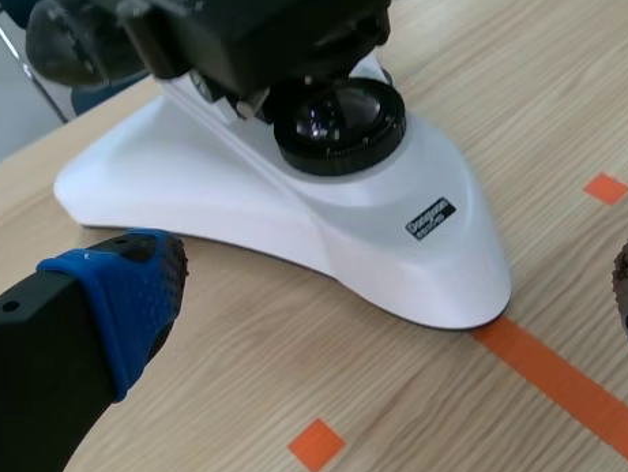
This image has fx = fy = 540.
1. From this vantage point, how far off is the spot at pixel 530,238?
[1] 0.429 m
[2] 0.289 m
2
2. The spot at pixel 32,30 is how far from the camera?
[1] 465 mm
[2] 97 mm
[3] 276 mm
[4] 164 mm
3
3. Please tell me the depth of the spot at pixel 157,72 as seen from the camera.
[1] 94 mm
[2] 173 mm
2
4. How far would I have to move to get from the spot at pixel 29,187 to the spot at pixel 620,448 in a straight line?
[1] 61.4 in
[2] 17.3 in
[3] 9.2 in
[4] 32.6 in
2
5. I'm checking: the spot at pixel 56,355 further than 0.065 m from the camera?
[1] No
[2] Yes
2
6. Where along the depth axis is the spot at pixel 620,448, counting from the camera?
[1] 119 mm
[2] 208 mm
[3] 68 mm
2
